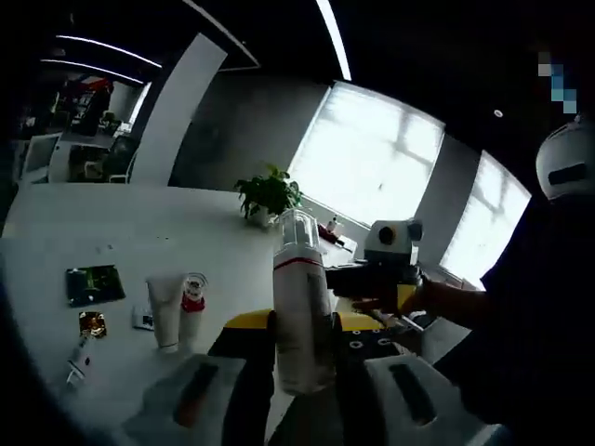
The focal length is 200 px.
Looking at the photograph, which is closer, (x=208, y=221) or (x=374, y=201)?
(x=208, y=221)

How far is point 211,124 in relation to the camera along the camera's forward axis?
2.927 meters

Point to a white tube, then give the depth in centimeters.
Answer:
(165,311), 20.4 centimeters

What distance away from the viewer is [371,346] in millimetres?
72

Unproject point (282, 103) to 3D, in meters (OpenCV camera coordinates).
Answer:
(-0.288, -1.814, 2.578)

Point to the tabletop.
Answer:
(112, 232)

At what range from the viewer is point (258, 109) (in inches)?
105.63

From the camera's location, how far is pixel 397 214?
226.6cm

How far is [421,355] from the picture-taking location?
2.774ft

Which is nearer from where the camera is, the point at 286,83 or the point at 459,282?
the point at 459,282

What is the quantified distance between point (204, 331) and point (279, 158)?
2.576 m

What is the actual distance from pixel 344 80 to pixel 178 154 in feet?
10.722

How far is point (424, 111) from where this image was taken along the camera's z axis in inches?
76.59

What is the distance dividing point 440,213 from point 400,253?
242.2 cm

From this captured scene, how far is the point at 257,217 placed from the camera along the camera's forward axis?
1.092 metres

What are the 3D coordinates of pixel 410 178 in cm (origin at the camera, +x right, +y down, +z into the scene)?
(138.7, -56.0, 217.0)

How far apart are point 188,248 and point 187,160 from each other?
10.860 ft

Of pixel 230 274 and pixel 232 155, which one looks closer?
pixel 230 274

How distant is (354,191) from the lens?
242.3cm
